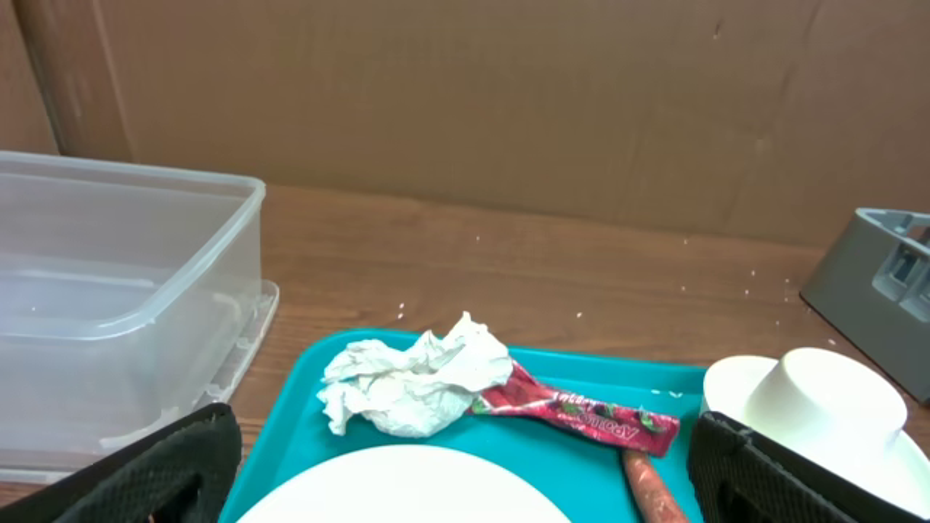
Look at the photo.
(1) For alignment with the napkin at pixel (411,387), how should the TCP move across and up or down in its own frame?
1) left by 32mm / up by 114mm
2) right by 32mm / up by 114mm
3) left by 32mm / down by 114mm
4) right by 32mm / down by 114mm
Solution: 3) left by 32mm / down by 114mm
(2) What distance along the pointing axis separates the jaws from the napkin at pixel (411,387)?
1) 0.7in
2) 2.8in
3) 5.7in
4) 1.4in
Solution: 3) 5.7in
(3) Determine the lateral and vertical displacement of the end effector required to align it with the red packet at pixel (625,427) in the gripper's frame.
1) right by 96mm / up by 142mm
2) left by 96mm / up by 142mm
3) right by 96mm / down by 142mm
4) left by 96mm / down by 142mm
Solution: 3) right by 96mm / down by 142mm
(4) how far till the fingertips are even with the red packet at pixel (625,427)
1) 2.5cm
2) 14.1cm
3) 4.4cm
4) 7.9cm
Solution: 2) 14.1cm
